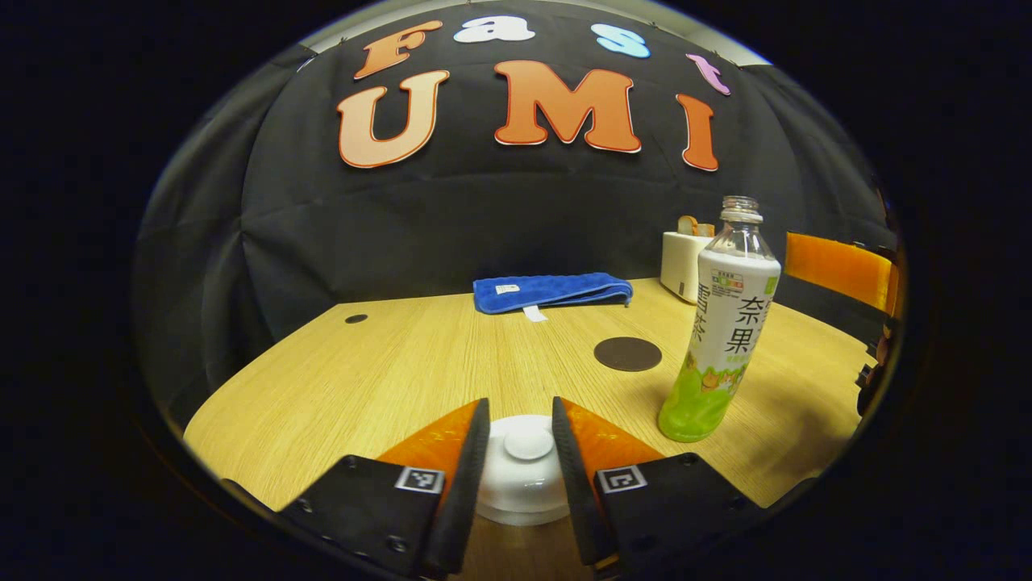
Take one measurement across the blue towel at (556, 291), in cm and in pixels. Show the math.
True size ≈ 34.3 cm
Edges: (474, 297), (630, 286)
Size in the image = √((630 - 474)² + (297 - 286)²) = 156 px
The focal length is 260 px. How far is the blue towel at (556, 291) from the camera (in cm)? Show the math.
Distance = focal length · true size / size in the image = 260 · 34.3 / 156 = 57.2 cm
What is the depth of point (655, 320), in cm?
42.3
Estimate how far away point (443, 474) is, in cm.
6.5
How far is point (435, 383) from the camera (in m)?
0.300
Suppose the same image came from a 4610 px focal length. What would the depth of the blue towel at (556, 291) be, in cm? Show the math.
Distance = focal length · true size / size in the image = 4610 · 34.3 / 156 = 1013.6 cm
